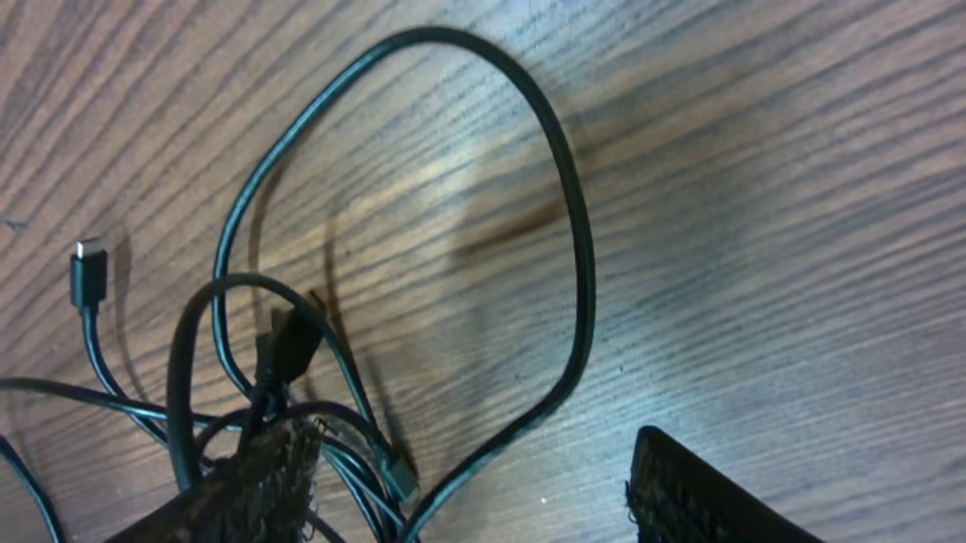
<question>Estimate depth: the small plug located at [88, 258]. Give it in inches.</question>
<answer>7.8 inches</answer>
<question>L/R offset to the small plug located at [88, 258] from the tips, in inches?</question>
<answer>6.3 inches to the left</answer>
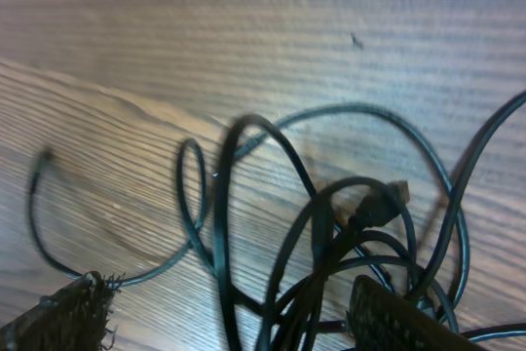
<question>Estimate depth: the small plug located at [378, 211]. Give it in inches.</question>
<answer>7.2 inches</answer>
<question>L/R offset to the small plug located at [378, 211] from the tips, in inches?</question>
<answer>3.3 inches to the right</answer>
